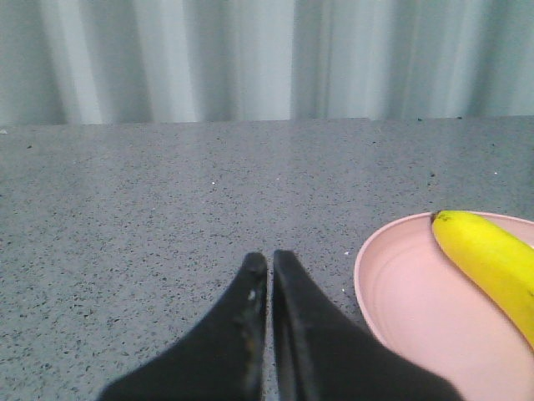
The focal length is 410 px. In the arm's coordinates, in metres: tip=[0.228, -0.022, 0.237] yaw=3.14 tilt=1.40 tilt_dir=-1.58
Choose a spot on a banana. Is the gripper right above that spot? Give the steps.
Banana: pixel (494, 258)
Going straight down, the gripper lands: below the picture
Gap right in the picture ≈ 0.160 m
Gap up in the picture ≈ 0.131 m
Picture right, in the arm's axes = (cos(yaw), sin(yaw)) = (cos(3.14), sin(3.14)) = (-1.000, 0.002)
Picture up, in the arm's axes = (-sin(yaw), cos(yaw)) = (-0.002, -1.000)
Move = gap right × picture right + gap up × picture up = 0.160 × (-1.000, 0.002) + 0.131 × (-0.002, -1.000) = (-0.160, -0.131) m
Goal = tip + move = (0.228, -0.022) + (-0.160, -0.131) = (0.068, -0.153) m
Distance to move = √((-0.160)² + (-0.131)²) = 0.207 m
Lined up (within 0.02 m)? 0.207 ≥ 0.02, so no
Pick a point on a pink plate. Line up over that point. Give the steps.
Pink plate: pixel (423, 309)
Going straight down, the gripper lands: below the picture
Gap right in the picture ≈ 0.118 m
Gap up in the picture ≈ 0.122 m
Picture right, in the arm's axes = (cos(yaw), sin(yaw)) = (cos(3.14), sin(3.14)) = (-1.000, 0.002)
Picture up, in the arm's axes = (-sin(yaw), cos(yaw)) = (-0.002, -1.000)
Move = gap right × picture right + gap up × picture up = 0.118 × (-1.000, 0.002) + 0.122 × (-0.002, -1.000) = (-0.118, -0.122) m
Goal = tip + move = (0.228, -0.022) + (-0.118, -0.122) = (0.110, -0.144) m
Distance to move = √((-0.118)² + (-0.122)²) = 0.170 m
Already lined up (within 0.02 m)? 0.170 ≥ 0.02, so no
